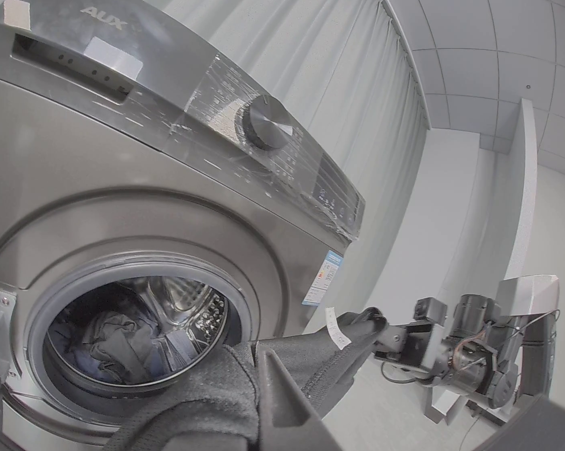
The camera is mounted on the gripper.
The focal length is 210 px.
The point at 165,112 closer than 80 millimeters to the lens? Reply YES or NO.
NO

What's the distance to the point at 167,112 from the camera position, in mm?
I'd estimate 146 millimeters.

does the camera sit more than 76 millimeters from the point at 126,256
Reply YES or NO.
YES

